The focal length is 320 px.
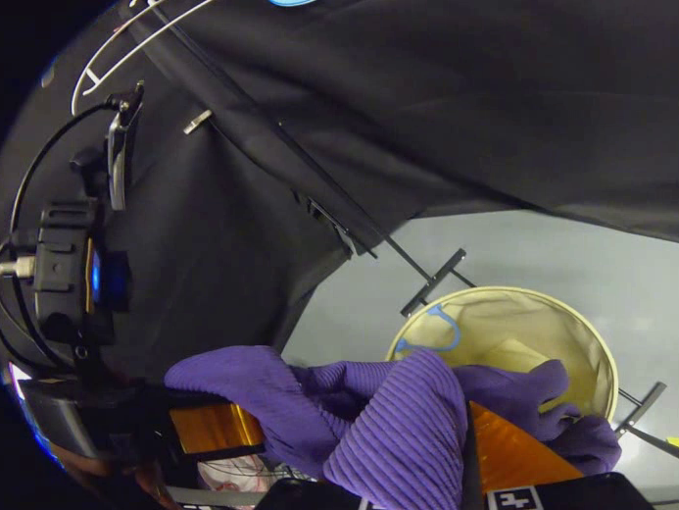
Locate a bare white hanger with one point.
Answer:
[149,14]

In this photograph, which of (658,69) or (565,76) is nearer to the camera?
(658,69)

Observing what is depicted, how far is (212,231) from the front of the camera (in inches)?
47.10

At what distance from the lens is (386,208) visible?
1.106 m

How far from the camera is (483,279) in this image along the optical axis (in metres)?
0.815

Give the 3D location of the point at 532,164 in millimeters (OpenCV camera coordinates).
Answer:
(487, -285, 679)

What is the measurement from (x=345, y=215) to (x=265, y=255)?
42.3 cm

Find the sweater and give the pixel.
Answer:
[394,435]

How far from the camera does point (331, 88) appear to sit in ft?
2.512

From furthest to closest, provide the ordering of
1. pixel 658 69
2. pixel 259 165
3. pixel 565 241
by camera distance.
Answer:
1. pixel 259 165
2. pixel 565 241
3. pixel 658 69

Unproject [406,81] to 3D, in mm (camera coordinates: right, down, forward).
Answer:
(126, -489, 662)

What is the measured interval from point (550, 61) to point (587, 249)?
552mm

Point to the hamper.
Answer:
(521, 318)

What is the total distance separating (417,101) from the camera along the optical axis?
708 millimetres

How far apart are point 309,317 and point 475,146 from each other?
1.009 metres

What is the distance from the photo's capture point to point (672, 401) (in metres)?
0.287

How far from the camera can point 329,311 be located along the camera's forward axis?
1264 mm

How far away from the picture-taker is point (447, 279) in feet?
2.974

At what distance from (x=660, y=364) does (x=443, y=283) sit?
26.29 inches

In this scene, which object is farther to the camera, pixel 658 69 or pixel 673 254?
pixel 673 254
